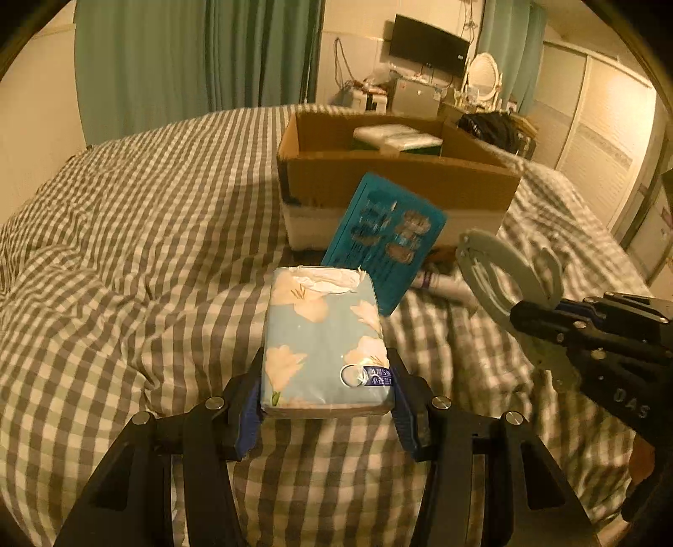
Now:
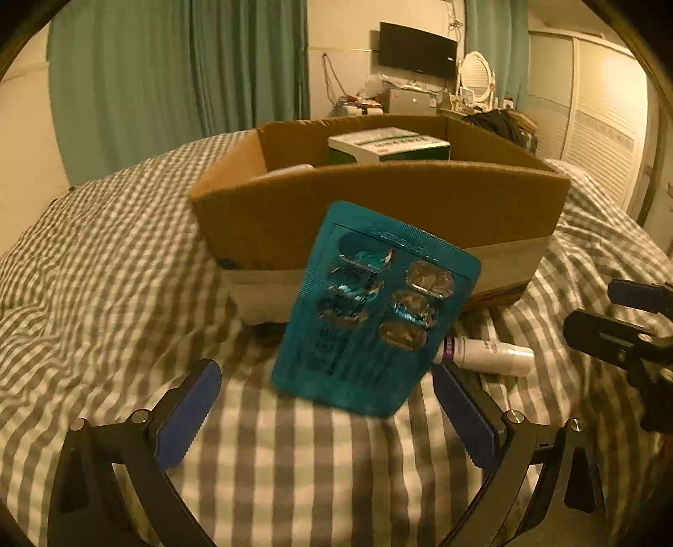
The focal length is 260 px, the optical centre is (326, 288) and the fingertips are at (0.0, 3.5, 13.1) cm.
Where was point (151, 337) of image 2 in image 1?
[204, 262]
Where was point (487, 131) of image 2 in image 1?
[471, 137]
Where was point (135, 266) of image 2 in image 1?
[180, 211]
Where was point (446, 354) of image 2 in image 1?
[425, 280]
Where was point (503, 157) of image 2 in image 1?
[478, 157]
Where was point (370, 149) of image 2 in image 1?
[389, 144]
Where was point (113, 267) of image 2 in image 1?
[158, 211]
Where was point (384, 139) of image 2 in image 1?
[397, 135]
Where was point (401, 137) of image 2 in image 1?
[408, 134]
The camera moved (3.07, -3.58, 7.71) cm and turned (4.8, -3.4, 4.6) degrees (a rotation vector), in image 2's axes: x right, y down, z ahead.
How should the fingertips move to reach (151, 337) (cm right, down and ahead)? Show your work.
Match in image 1: (204, 262)
Lens distortion: too large to triangulate
Estimated depth ≈ 17.1 cm
Right of the camera ≈ -14.0 cm
Down from the camera ≈ 4.0 cm
From the fingertips = (right, down, depth) - fingertips = (-14.0, 4.0, 17.1) - (0.0, 3.5, 13.1) = (-14.0, 0.5, 4.0) cm
Between the fingers? no
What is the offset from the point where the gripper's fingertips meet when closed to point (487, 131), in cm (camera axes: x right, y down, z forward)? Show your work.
Match in image 1: (471, 137)
Lens distortion: too large to triangulate
Estimated depth ≈ 17.0 cm
Right of the camera ≈ 14.7 cm
Down from the camera ≈ -14.2 cm
From the fingertips = (right, down, depth) - fingertips = (14.7, -14.2, 17.0) - (0.0, 3.5, 13.1) = (14.7, -17.7, 3.9) cm
Between the fingers? no
